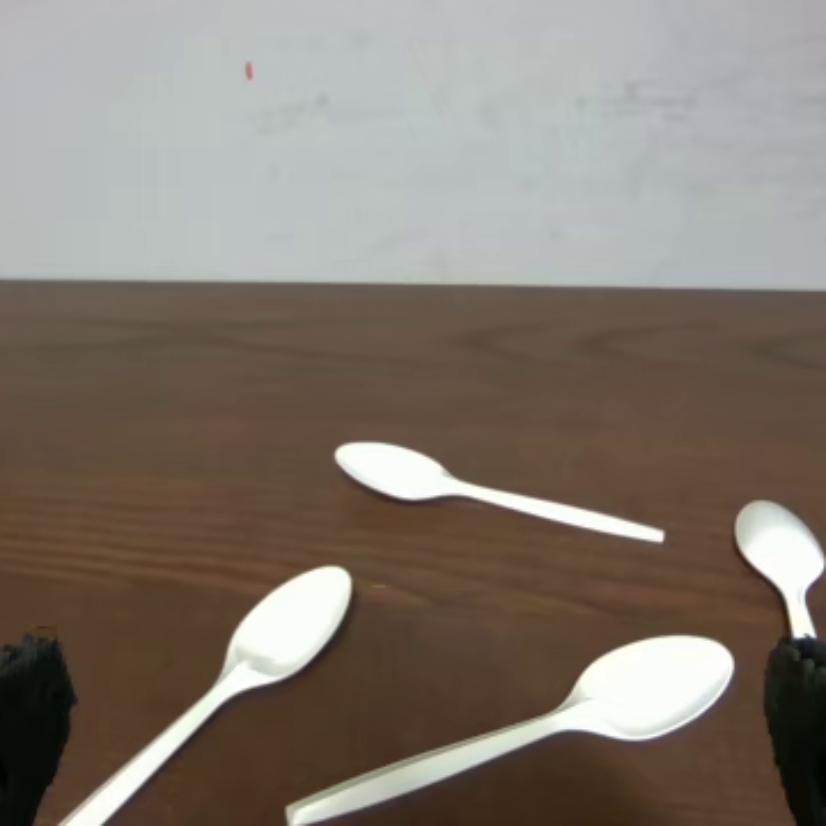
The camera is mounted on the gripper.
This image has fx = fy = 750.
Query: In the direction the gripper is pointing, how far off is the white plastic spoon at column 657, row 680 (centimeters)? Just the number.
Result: 13.3
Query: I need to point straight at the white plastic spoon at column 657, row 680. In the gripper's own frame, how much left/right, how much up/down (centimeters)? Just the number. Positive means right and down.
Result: (9.2, 13.7)
